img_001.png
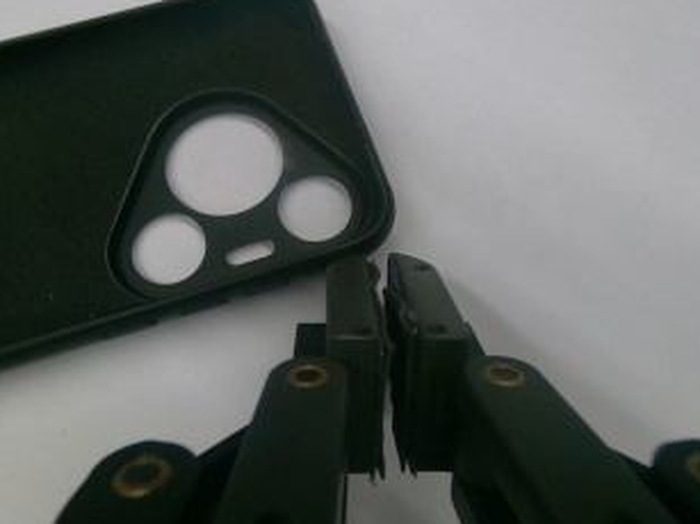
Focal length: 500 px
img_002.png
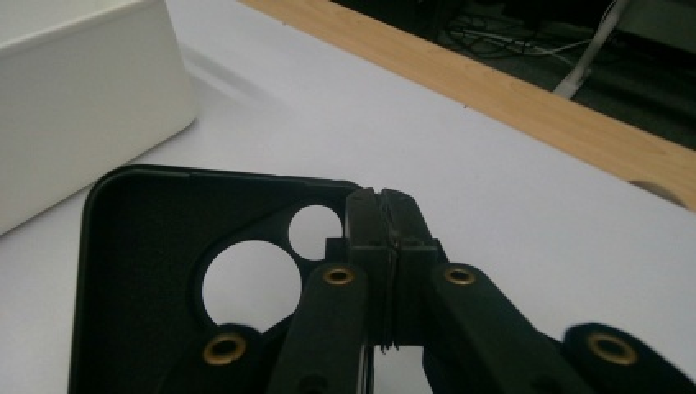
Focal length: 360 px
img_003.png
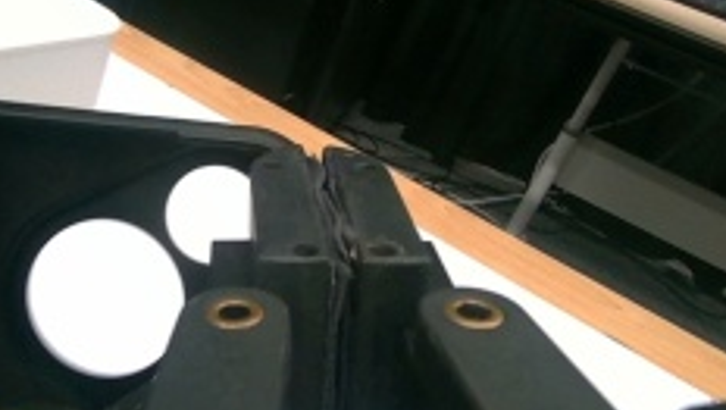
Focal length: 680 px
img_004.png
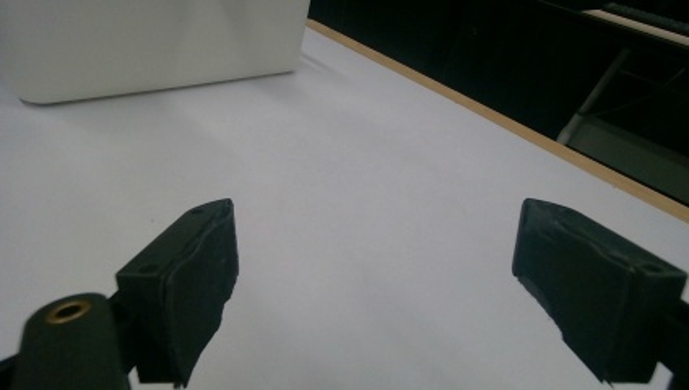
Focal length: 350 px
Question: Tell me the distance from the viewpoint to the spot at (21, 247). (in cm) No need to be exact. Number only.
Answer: 18

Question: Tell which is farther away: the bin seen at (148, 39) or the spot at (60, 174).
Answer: bin seen at (148, 39)

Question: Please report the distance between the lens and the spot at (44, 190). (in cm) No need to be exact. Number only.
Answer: 21

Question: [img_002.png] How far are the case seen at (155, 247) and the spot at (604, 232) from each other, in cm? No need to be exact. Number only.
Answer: 25

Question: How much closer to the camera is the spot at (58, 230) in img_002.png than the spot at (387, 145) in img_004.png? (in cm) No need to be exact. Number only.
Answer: 13

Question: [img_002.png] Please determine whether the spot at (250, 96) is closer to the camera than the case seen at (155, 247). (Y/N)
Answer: N.

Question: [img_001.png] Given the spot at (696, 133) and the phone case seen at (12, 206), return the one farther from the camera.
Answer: spot at (696, 133)

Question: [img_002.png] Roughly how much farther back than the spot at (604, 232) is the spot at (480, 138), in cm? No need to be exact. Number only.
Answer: 5

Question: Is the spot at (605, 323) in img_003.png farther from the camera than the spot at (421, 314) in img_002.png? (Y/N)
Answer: Y.

